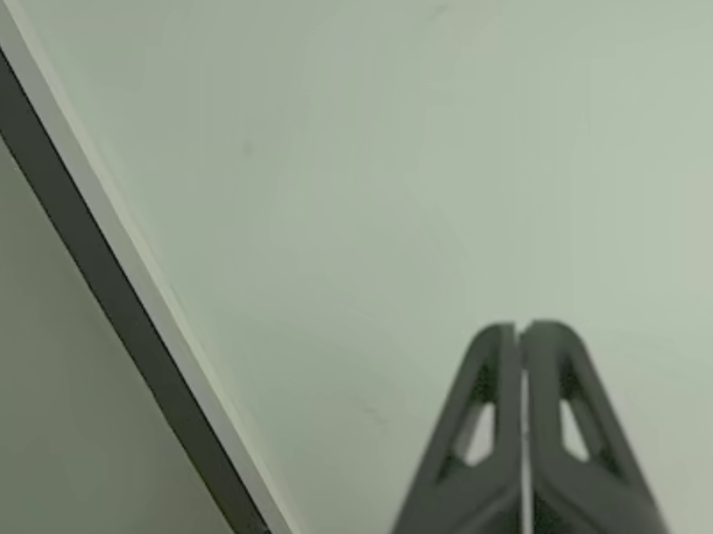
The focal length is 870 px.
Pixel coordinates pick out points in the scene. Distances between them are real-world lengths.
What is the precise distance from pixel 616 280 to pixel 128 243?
1.368 ft

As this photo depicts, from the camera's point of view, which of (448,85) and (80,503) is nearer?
(448,85)

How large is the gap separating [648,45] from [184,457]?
0.607 metres

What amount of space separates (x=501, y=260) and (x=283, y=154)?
0.643 ft

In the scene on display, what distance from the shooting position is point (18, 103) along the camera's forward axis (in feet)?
2.417

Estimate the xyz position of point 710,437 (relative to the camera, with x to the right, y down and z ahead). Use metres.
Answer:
(0.330, 0.161, 0.770)

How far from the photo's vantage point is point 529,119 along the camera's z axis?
25.49 inches

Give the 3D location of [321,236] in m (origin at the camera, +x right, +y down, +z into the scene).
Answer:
(-0.027, -0.026, 0.746)

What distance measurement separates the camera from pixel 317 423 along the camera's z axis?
34.10 inches

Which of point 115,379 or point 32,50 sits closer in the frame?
point 32,50

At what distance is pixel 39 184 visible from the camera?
0.776 meters

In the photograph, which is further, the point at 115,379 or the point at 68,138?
the point at 115,379

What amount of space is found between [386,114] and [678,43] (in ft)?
0.732

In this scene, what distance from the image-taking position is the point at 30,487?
0.726 meters

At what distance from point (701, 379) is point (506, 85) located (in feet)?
1.057

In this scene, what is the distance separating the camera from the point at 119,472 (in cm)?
82.1

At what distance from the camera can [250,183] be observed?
734 millimetres

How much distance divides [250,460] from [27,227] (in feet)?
1.017

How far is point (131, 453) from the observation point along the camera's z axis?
84.5 cm

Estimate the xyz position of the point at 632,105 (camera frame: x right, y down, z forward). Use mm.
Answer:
(204, -121, 622)

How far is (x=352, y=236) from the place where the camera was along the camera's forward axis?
73.9 centimetres
